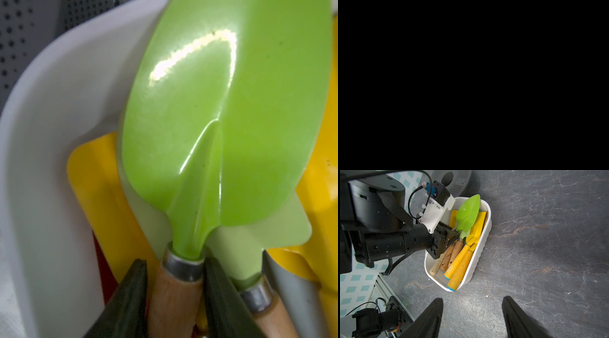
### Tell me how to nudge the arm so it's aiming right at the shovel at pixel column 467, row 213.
left 1.5 centimeters and up 5.8 centimeters

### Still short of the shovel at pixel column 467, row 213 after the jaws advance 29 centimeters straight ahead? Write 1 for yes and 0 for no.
0

